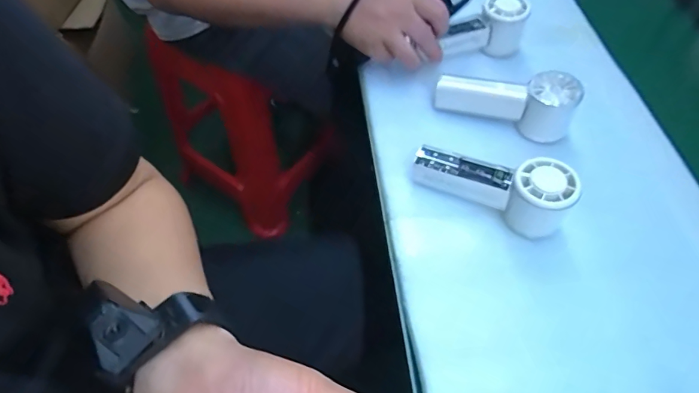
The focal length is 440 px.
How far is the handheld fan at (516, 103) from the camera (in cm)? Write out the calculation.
Endpoints: (433, 102), (581, 102)
Real size ~ 17.0 cm
Apparent size = 581 - 433 = 148 px
Distance = focal length * real size / apparent size = 440 * 17.0 / 148 = 50.5 cm
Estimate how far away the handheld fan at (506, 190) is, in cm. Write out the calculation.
Endpoints: (418, 147), (563, 220)
Real size ~ 16.0 cm
Apparent size = sqrt((563 - 418)**2 + (220 - 147)**2) = 162 px
Distance = focal length * real size / apparent size = 440 * 16.0 / 162 = 43.5 cm
